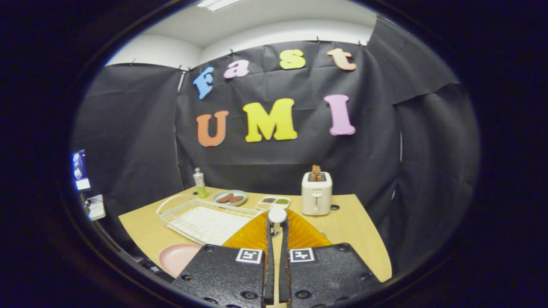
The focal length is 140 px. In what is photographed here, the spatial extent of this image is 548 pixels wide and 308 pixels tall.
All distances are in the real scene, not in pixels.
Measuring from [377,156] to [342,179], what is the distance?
0.922 feet

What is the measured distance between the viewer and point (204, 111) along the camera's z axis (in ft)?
2.814

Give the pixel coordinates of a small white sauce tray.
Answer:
(274,201)

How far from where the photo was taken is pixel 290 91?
741 millimetres

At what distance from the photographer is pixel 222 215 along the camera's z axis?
0.502 meters

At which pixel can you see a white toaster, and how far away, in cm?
[316,193], 49.6 cm

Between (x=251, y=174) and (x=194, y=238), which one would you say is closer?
(x=194, y=238)

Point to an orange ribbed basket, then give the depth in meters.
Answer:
(248, 235), 0.083 meters

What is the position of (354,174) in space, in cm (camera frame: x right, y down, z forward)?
(46.4, 11.7, 74.4)

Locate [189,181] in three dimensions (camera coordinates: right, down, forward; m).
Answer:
(-0.737, 0.227, 0.969)

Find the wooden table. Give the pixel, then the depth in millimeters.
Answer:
(359, 231), 346 millimeters

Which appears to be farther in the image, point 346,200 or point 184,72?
point 184,72

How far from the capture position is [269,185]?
0.866 metres

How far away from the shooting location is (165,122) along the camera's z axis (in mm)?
777

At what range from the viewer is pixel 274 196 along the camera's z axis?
0.779 m

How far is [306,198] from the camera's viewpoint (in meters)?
0.518

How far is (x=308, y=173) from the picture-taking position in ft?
2.139

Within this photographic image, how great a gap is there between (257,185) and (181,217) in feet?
1.781

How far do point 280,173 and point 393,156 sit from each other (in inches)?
29.95

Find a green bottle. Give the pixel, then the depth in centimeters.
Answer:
(199, 182), 69.7 centimeters

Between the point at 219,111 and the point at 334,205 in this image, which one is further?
the point at 219,111

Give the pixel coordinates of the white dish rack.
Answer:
(205,220)

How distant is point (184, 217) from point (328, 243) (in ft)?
2.000
